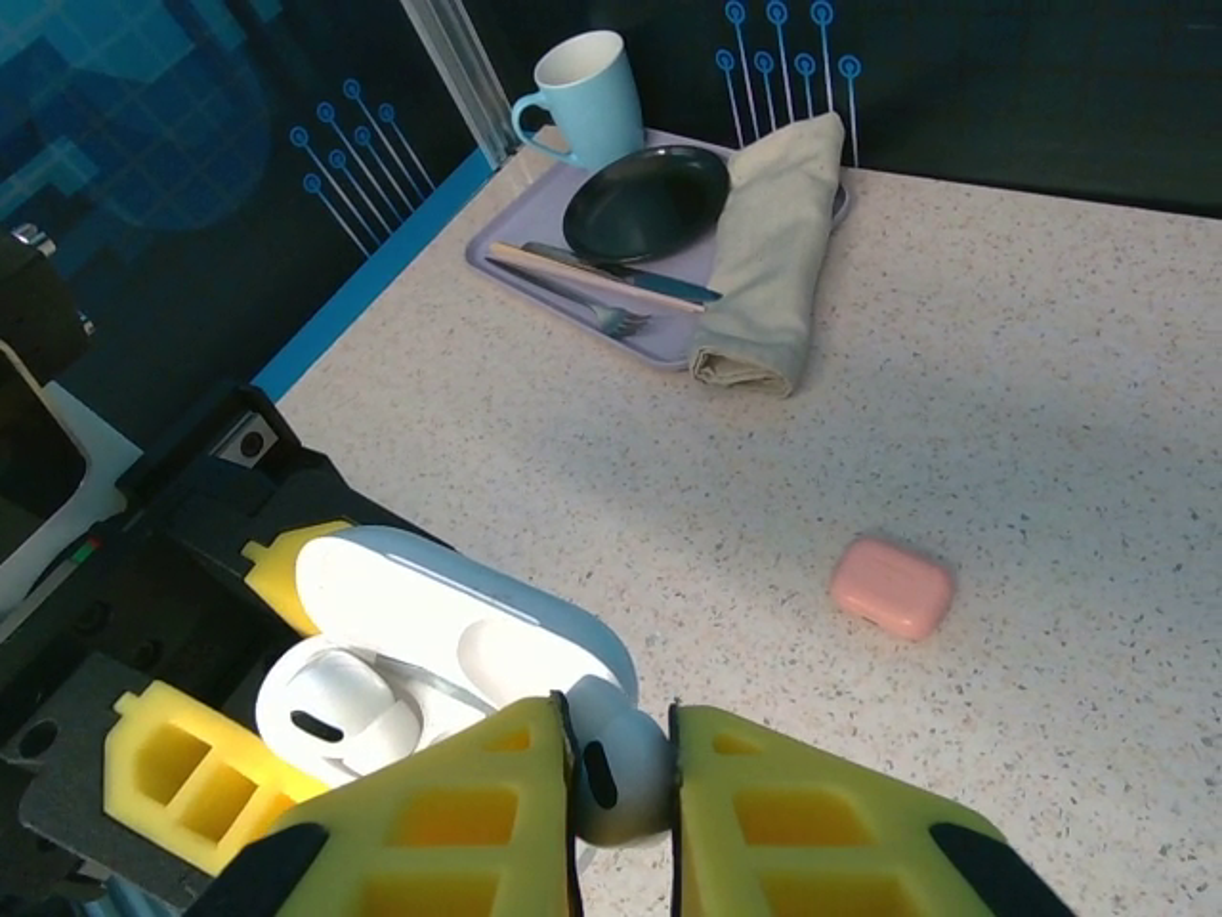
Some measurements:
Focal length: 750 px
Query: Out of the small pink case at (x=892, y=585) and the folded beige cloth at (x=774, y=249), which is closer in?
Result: The small pink case
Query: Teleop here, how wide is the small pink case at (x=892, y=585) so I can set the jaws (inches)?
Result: 2.3in
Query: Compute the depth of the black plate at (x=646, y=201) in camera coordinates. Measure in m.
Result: 0.661m
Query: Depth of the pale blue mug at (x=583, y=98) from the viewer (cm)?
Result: 64.5cm
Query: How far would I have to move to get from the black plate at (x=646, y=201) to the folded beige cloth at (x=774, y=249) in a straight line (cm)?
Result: 16.0cm
